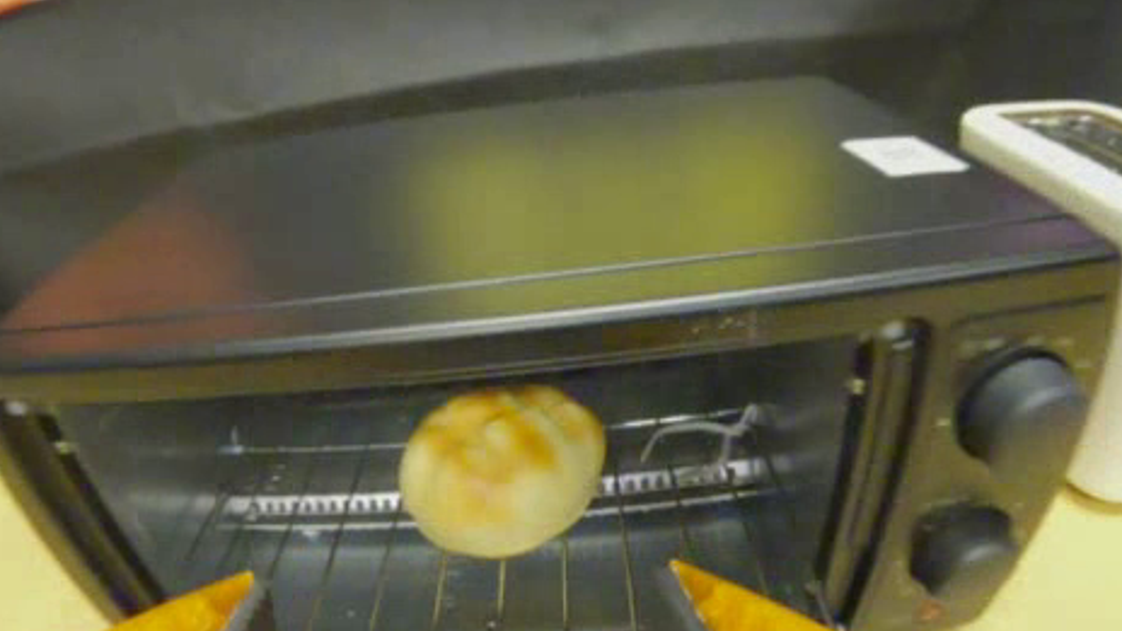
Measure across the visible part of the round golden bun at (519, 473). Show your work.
True size ≈ 6.6 cm
Opposite edges: (397, 484), (602, 466)
Size in pixels = √((602 - 397)² + (484 - 466)²) = 206 px
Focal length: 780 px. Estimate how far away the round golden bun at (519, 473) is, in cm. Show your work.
Distance = focal length · true size / size in pixels = 780 · 6.6 / 206 = 25.0 cm
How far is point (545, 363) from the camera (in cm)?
16.4
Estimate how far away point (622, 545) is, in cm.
28.8
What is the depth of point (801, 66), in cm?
53.9
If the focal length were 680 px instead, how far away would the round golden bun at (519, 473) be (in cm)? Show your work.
Distance = focal length · true size / size in pixels = 680 · 6.6 / 206 = 21.8 cm
